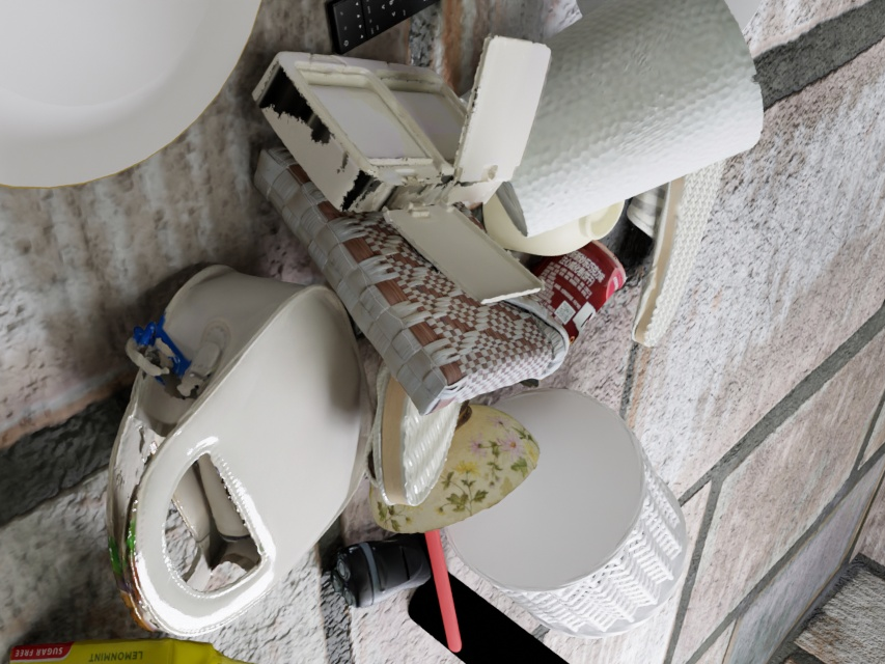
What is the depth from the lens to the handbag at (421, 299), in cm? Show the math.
Edge pixels: (254, 174), (566, 357)
Real size parallel to the image plane: about 21.0 cm
Size in the image = sqrt((566 - 254)^2 + (357 - 174)^2) = 362 px
Focal length: about 950 px
Depth = focal length * real size / size in the image = 950 * 21.0 / 362 = 55.1 cm
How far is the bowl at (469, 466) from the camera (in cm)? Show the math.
Edge pixels: (389, 532), (516, 420)
Real size parallel to the image plane: about 13.1 cm
Size in the image = sqrt((516 - 389)^2 + (532 - 420)^2) = 169 px
Depth = focal length * real size / size in the image = 950 * 13.1 / 169 = 73.6 cm
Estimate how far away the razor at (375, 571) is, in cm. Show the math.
Edge pixels: (331, 581), (429, 560)
Real size parallel to the image plane: about 8.8 cm
Size in the image = sqrt((429 - 331)^2 + (581 - 560)^2) = 100 px
Depth = focal length * real size / size in the image = 950 * 8.8 / 100 = 83.6 cm
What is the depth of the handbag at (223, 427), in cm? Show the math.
Edge pixels: (213, 265), (213, 631)
Real size parallel to the image plane: about 21.5 cm
Size in the image = 631 - 265 = 366 px
Depth = focal length * real size / size in the image = 950 * 21.5 / 366 = 55.8 cm
